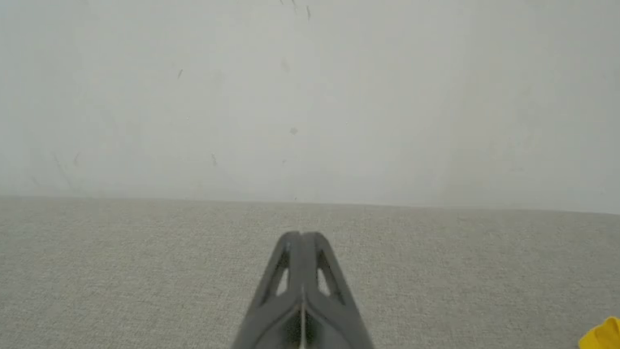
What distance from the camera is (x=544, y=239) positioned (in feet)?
1.20

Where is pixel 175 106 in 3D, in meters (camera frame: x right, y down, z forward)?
(-0.190, -0.096, 0.585)

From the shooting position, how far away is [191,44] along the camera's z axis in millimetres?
551

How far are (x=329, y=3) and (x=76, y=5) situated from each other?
336 millimetres

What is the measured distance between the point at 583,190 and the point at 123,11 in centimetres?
65.9

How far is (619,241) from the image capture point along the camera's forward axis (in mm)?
367

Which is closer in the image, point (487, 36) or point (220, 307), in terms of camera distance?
point (220, 307)

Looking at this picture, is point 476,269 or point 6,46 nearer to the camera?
point 476,269

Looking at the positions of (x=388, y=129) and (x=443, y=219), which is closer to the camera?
(x=443, y=219)

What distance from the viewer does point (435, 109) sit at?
0.54 m

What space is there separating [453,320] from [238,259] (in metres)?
0.17

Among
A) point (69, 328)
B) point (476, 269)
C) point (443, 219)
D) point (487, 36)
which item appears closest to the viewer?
point (69, 328)

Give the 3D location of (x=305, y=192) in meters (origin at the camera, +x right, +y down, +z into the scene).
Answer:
(-0.006, 0.027, 0.604)

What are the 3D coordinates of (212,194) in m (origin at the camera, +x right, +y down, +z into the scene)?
(-0.151, 0.031, 0.626)

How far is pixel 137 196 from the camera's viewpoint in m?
0.65

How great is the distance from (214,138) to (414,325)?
16.75 inches

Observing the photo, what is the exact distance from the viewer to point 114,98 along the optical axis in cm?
59.4

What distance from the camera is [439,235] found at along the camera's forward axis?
14.57 inches

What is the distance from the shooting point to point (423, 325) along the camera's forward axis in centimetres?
25.7

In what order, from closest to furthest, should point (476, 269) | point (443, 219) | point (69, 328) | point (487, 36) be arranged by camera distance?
1. point (69, 328)
2. point (476, 269)
3. point (443, 219)
4. point (487, 36)

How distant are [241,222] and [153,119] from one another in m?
0.28

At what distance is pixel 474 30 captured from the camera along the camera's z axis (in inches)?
19.79

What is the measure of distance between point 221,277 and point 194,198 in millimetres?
347
